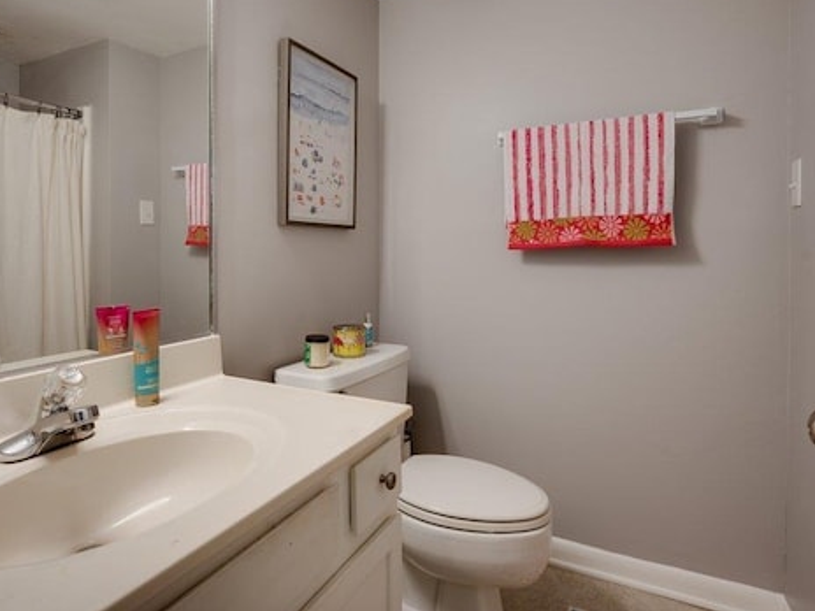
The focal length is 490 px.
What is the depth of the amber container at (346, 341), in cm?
156.5
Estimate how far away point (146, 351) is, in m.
1.000
